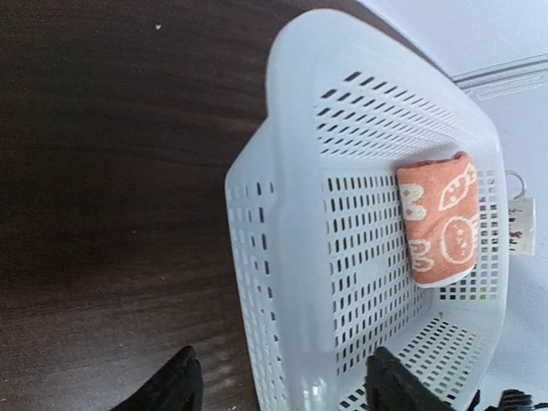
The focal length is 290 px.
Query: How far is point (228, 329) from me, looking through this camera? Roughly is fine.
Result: About 165 mm.
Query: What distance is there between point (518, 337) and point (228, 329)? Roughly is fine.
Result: About 702 mm.
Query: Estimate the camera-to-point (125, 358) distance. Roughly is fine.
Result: About 125 mm.
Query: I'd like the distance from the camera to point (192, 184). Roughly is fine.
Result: About 156 mm.
